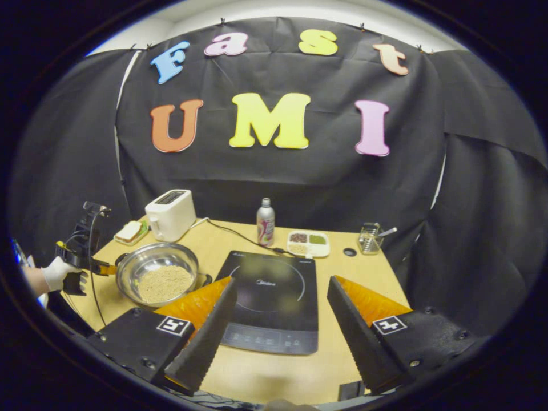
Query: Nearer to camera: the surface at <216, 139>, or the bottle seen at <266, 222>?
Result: the bottle seen at <266, 222>
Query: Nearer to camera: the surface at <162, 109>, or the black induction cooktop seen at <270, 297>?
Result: the black induction cooktop seen at <270, 297>
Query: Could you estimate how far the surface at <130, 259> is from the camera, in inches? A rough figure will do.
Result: approximately 16 in
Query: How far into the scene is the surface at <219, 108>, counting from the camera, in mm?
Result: approximately 748 mm
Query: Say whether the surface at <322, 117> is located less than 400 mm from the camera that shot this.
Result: no
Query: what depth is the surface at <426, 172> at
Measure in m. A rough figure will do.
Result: approximately 0.67 m
